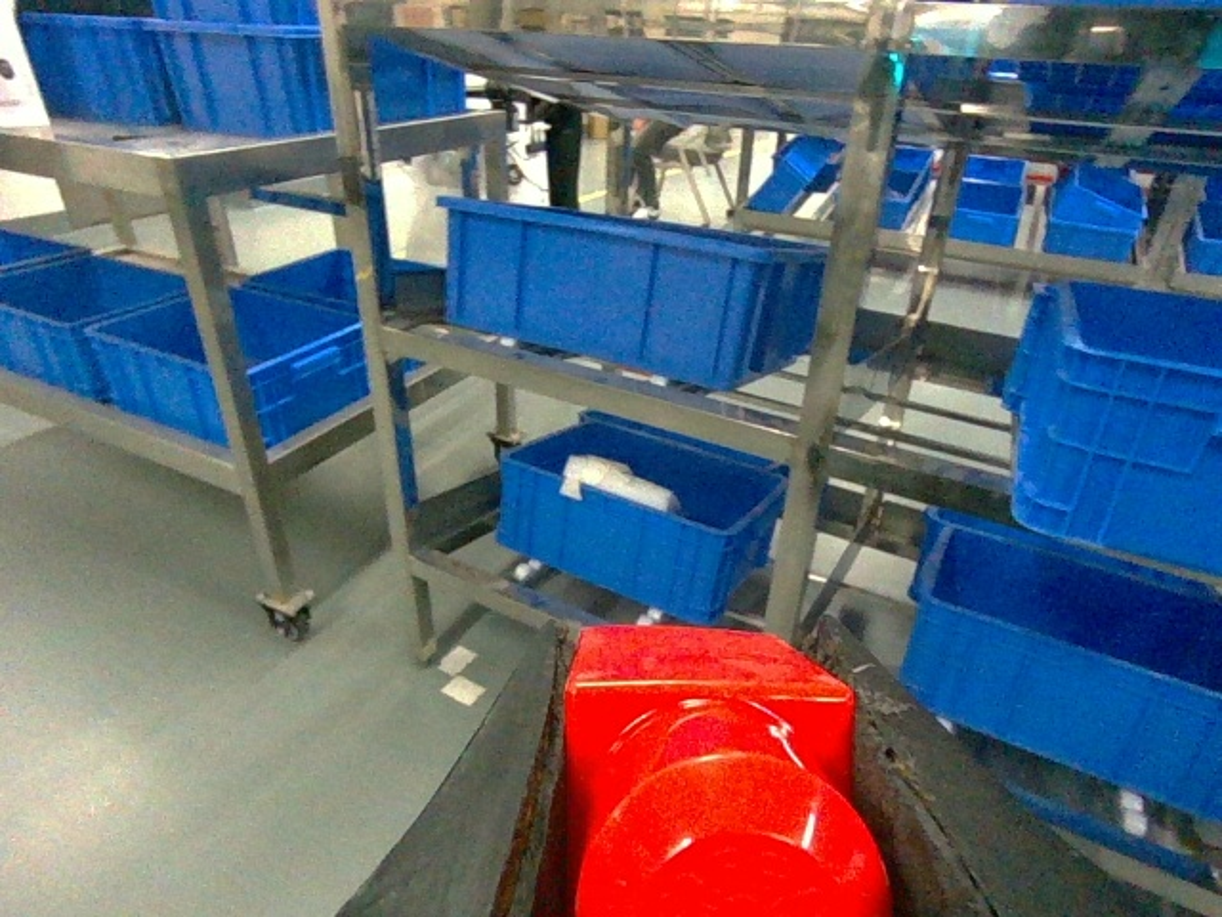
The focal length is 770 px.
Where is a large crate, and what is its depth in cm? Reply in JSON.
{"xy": [707, 306], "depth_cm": 91.7}
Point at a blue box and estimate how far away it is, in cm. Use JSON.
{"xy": [1062, 650], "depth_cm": 95.3}
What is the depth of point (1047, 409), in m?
0.683
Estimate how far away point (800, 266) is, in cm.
102.7
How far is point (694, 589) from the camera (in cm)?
119.2
